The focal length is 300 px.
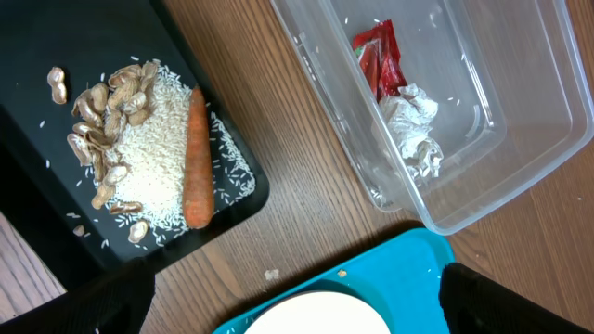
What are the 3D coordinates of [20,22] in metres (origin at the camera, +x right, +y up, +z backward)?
(-0.228, 0.119, -0.245)

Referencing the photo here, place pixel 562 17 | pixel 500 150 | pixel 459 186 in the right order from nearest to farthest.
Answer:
1. pixel 562 17
2. pixel 459 186
3. pixel 500 150

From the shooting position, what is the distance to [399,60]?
0.30m

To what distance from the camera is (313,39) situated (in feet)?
0.96

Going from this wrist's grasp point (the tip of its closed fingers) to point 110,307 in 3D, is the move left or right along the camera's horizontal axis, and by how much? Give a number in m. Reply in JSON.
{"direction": "left", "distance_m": 0.046}

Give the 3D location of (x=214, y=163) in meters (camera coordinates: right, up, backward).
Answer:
(-0.082, 0.004, -0.292)

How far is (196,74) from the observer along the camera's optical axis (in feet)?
0.90

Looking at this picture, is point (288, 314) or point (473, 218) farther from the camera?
point (288, 314)

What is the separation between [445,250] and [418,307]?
0.08 m

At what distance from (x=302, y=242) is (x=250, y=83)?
6.81 inches

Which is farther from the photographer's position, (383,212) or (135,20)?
(383,212)

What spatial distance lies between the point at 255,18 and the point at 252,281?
0.27m

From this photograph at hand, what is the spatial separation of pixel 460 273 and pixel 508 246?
38.8 centimetres

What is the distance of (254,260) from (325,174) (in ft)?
0.38

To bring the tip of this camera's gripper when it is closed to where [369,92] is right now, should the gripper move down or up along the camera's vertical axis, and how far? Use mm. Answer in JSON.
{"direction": "up", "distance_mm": 87}

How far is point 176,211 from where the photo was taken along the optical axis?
286mm

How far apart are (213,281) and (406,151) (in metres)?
0.23

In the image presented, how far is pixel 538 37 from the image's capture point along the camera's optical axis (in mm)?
262

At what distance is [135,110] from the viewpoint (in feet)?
0.86

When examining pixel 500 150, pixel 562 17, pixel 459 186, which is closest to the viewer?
pixel 562 17

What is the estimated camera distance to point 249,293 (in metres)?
0.32

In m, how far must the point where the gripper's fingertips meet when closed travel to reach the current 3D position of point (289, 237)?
0.23

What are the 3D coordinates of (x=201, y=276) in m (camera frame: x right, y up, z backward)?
(-0.099, -0.110, -0.305)

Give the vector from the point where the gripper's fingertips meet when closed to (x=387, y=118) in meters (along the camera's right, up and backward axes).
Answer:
(0.078, 0.077, -0.167)

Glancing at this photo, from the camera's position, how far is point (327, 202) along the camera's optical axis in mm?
326

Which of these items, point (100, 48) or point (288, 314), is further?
point (288, 314)

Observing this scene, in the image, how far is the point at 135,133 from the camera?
10.46 inches
